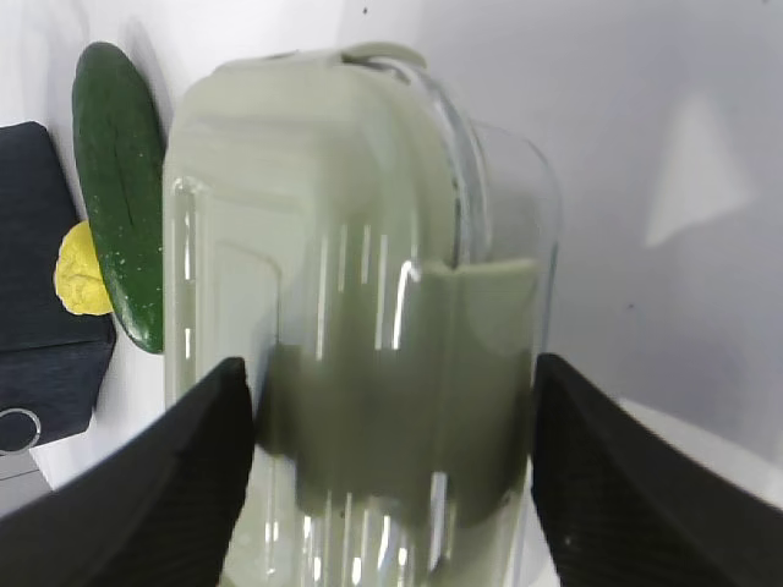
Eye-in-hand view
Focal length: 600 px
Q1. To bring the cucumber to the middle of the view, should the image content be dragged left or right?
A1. Right

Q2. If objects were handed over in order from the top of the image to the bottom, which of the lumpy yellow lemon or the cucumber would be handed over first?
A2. The cucumber

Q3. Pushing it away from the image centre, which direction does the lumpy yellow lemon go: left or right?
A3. Left

